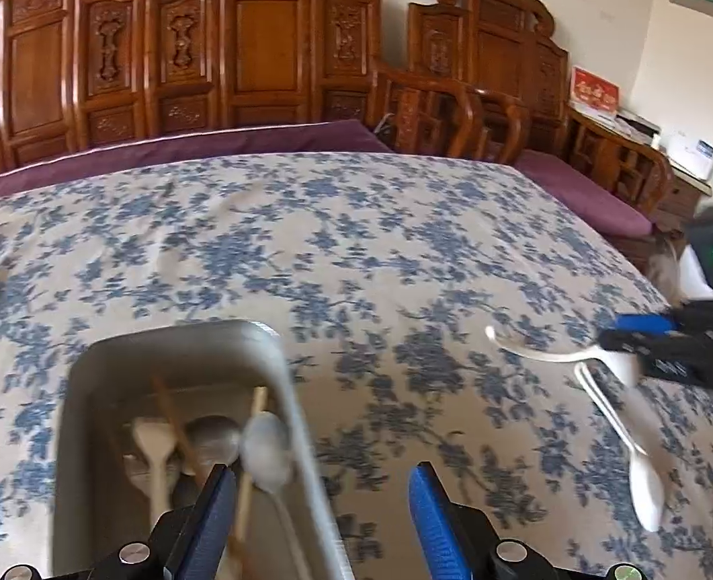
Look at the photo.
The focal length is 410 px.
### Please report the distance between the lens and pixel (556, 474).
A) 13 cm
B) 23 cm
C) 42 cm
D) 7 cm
B

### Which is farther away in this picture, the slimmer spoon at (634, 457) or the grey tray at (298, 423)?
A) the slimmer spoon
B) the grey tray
A

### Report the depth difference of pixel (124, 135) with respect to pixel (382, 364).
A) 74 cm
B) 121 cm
A

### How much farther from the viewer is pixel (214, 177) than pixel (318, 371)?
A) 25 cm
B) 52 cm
A

